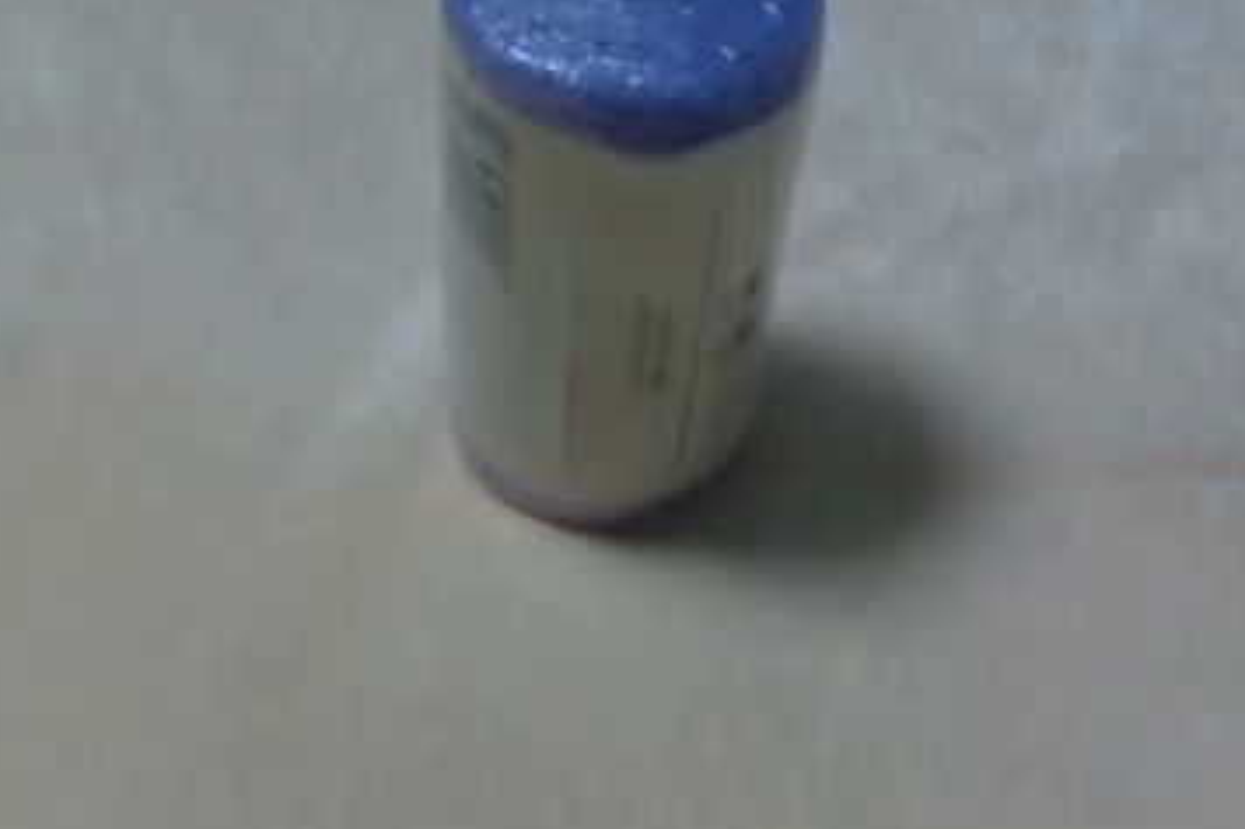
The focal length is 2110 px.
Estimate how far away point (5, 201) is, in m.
0.430
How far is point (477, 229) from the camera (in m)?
0.353
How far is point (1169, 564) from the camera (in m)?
0.403
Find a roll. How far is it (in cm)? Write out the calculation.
Pixel: (624, 187)
Edge pixels: (445, 185), (795, 185)
Apparent size = 795 - 445 = 350 px
Physical size ~ 5.8 cm
Depth = focal length * physical size / apparent size = 2110 * 5.8 / 350 = 35.0 cm
